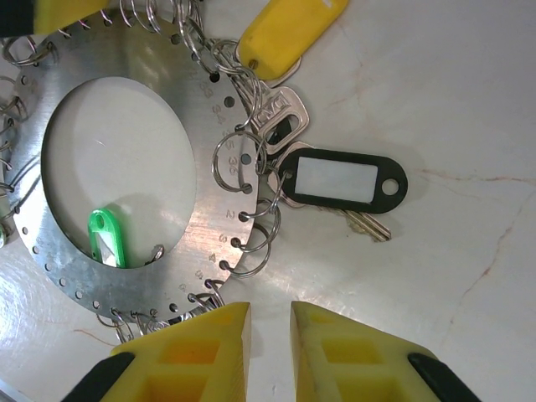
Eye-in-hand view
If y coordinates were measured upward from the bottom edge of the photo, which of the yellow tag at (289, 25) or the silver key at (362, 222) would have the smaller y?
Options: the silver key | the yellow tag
the silver key
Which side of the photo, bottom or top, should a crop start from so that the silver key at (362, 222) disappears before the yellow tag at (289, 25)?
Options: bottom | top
bottom
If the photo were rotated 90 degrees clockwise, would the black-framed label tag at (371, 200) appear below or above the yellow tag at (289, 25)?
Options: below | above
below
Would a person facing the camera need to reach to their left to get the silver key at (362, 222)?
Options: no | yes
yes
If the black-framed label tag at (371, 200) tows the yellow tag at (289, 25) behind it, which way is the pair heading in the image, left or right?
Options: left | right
right
